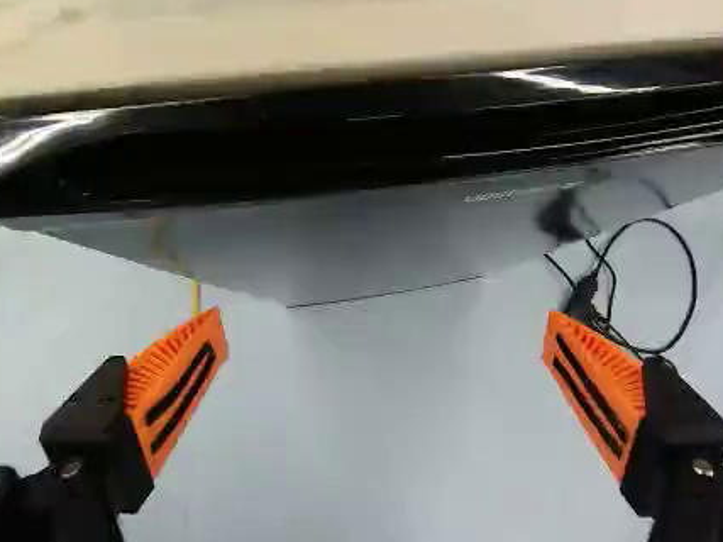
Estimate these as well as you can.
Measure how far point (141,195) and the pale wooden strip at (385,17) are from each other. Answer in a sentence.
Point (141,195) and the pale wooden strip at (385,17) sit about 0.120 metres from each other.
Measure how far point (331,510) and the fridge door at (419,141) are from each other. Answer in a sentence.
Point (331,510) and the fridge door at (419,141) sit about 0.897 metres from each other.
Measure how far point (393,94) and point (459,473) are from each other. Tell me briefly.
Point (393,94) and point (459,473) sit about 0.916 metres from each other.
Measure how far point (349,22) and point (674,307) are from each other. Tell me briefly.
Point (349,22) and point (674,307) sit about 1.151 metres from each other.
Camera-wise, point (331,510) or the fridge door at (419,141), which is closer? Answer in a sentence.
Of point (331,510) and the fridge door at (419,141), the camera is closer to the fridge door at (419,141).
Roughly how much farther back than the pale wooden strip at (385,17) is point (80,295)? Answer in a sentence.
The offset in depth of point (80,295) relative to the pale wooden strip at (385,17) is 0.758 metres.
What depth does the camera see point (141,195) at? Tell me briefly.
The camera sees point (141,195) at a depth of 0.160 metres.
